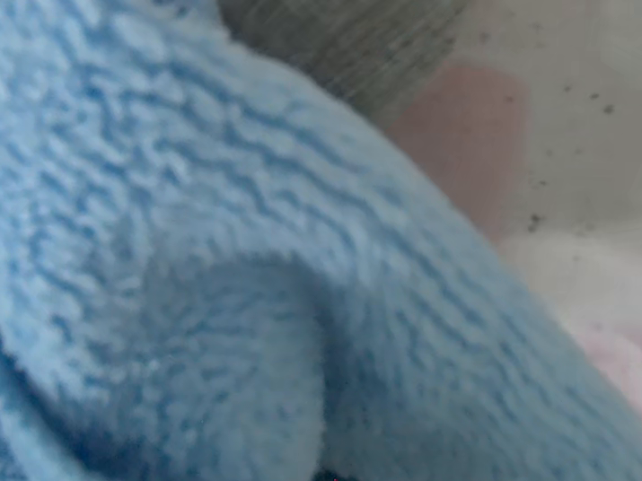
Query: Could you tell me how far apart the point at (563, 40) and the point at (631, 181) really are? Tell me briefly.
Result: Close to 26 mm.
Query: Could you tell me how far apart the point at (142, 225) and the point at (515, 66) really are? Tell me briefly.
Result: Close to 80 mm.
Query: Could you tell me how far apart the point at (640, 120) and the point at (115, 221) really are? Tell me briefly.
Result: Close to 91 mm.
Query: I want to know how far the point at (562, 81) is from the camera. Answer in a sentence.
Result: The point at (562, 81) sits about 112 mm away.
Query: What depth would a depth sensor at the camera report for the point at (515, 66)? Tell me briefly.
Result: Approximately 113 mm.
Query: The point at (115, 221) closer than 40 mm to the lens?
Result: No.
